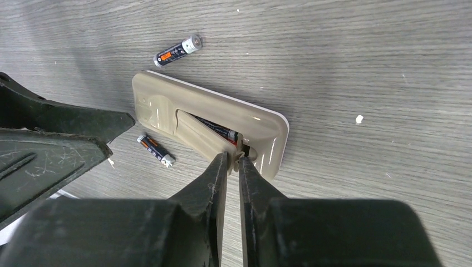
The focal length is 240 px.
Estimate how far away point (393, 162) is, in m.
0.135
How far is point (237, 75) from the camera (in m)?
0.163
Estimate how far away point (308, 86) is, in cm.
14.3
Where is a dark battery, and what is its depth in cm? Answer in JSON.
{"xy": [155, 148], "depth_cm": 22.7}
